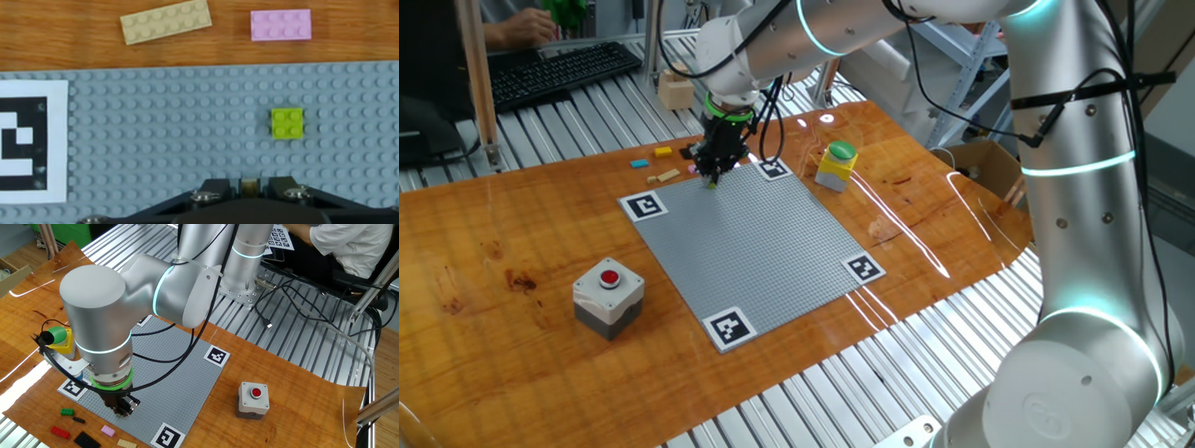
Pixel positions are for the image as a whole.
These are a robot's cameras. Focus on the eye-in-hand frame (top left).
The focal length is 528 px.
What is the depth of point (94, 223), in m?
0.126
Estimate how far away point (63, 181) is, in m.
0.285
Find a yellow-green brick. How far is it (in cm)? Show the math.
Position in the image: (286, 123)
Endpoints: (271, 123), (302, 123)
Apparent size = 302 − 271 = 31 px
Physical size ≈ 1.6 cm
Distance = focal length × physical size / apparent size = 528 × 1.6 / 31 = 27.3 cm
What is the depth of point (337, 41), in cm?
29.1
